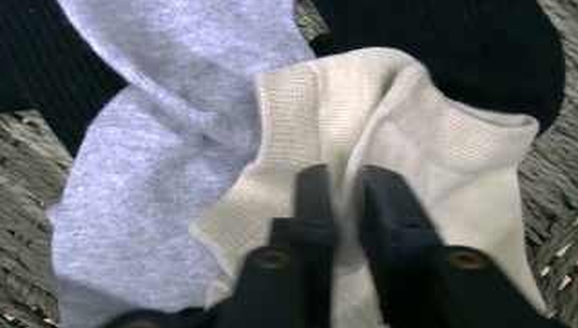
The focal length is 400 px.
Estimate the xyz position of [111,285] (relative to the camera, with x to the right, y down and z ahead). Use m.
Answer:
(-0.057, 0.039, 0.130)

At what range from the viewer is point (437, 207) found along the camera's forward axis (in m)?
0.12

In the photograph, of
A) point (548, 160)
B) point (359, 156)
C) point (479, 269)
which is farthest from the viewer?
point (548, 160)

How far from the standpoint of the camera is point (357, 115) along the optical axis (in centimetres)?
9.5

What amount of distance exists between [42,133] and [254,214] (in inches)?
4.23

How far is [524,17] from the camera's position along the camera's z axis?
13.6 centimetres

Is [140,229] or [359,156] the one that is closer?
[359,156]

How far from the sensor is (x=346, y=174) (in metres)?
0.09

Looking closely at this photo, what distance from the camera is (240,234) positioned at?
95mm

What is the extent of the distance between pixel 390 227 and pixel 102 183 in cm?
8.9

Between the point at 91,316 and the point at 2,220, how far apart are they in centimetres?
6.1

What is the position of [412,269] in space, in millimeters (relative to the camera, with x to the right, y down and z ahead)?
(24, 20, 74)

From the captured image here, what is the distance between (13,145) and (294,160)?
0.409 ft

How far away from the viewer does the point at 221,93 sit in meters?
0.12

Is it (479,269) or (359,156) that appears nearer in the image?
(479,269)

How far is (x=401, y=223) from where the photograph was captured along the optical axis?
7.6 centimetres

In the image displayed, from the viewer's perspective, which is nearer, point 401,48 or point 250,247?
point 250,247

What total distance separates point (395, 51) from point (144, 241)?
0.306 feet

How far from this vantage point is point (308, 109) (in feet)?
0.36

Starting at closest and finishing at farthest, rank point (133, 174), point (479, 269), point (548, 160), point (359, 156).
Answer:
point (479, 269) < point (359, 156) < point (133, 174) < point (548, 160)

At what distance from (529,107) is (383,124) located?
76 mm

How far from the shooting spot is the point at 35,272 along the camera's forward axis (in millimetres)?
163

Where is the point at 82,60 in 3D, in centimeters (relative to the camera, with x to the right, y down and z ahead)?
(-6.9, -3.5, 13.6)
